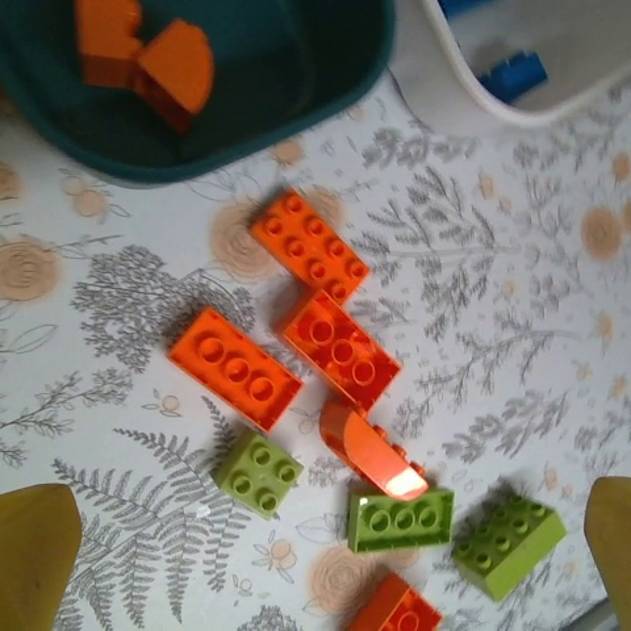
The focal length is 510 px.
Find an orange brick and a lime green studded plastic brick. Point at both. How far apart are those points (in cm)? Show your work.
Orange brick: at (214, 351), depth: about 25.1 cm
Lime green studded plastic brick: at (258, 472), depth: about 24.9 cm
Difference in the image plane: about 6.3 cm
Depth difference = 25.1 - 24.9 = 0.2 cm
Straight-line distance = sqrt(difference in the image plane^2 + depth difference^2) = sqrt(6.3^2 + 0.2^2) = 6.3 cm
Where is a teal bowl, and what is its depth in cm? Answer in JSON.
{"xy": [296, 59], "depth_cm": 27.2}
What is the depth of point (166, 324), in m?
0.251
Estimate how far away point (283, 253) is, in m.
0.264
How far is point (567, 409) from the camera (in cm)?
35.5
